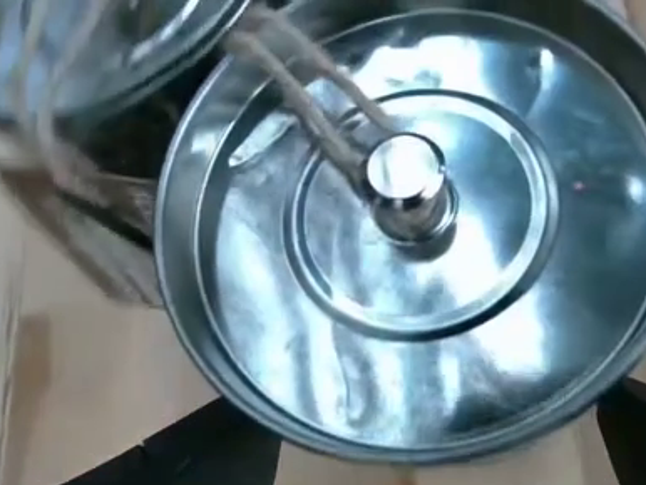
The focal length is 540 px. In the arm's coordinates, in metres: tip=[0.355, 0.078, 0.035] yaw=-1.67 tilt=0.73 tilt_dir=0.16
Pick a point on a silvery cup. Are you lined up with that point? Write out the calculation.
Silvery cup: at (415, 226)
Where the gripper would land if it went straight down: (454, 395)
Gap right in the image ≈ -0.001 m
Gap up in the image ≈ 0.023 m
Image right, in the arm's axes = (cos(yaw), sin(yaw)) = (cos(-1.67), sin(-1.67)) = (-0.099, -0.995)
Image up, in the arm's axes = (-sin(yaw), cos(yaw)) = (0.995, -0.099)
Move = gap right × image right + gap up × image up = -0.001 × (-0.099, -0.995) + 0.023 × (0.995, -0.099) = (0.023, -0.001) m
New position = tip + move = (0.355, 0.078) + (0.023, -0.001) = (0.378, 0.077) m
Length of the move = √(0.023² + (-0.001)²) = 0.023 m
Lined up (within 0.02 m)? 0.023 ≥ 0.02, so no
